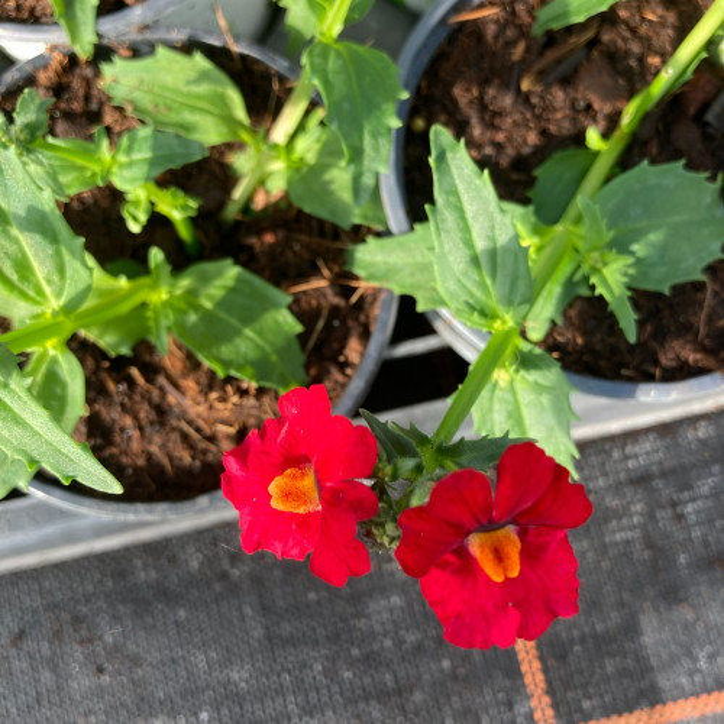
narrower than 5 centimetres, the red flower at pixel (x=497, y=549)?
Yes.

